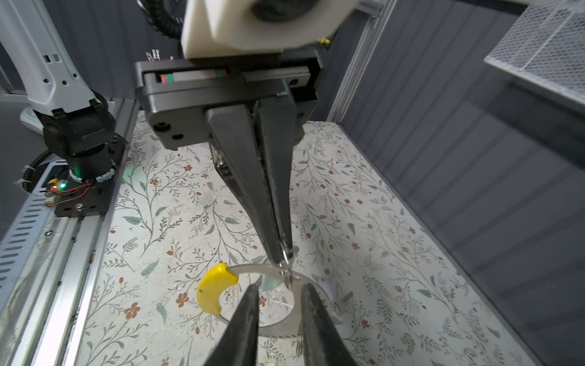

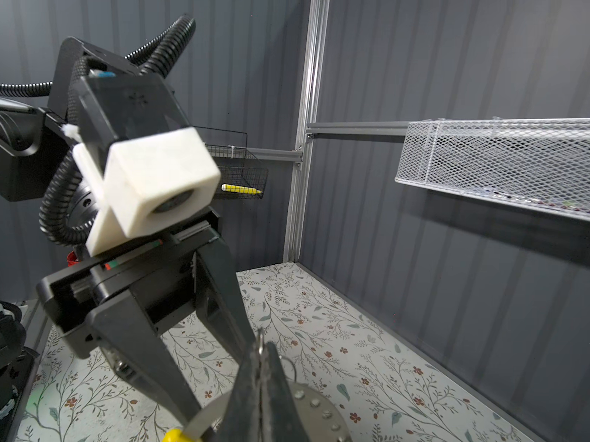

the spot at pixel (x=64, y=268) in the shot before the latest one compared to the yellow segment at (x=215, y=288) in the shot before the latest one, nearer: The yellow segment at (x=215, y=288) in the shot before the latest one
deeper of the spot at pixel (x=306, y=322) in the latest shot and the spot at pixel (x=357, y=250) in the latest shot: The spot at pixel (x=357, y=250) in the latest shot
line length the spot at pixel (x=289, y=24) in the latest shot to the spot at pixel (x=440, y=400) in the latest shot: 957 mm
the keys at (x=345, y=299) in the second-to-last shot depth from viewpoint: 373 mm
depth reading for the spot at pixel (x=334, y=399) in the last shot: 459 mm
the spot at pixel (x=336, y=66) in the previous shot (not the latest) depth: 763 mm
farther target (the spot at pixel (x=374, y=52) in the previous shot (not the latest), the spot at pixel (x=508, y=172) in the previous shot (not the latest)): The spot at pixel (x=374, y=52) in the previous shot (not the latest)
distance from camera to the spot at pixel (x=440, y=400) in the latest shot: 501 mm
